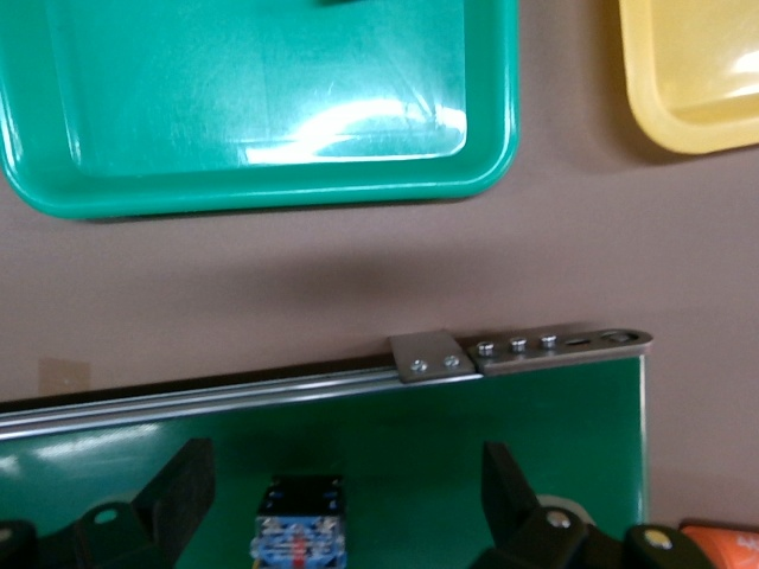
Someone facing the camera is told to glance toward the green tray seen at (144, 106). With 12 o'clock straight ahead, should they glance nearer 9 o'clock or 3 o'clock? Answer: 3 o'clock
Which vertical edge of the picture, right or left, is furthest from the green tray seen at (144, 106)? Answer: Right
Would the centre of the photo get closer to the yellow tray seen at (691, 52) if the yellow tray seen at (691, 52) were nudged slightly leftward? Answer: Yes
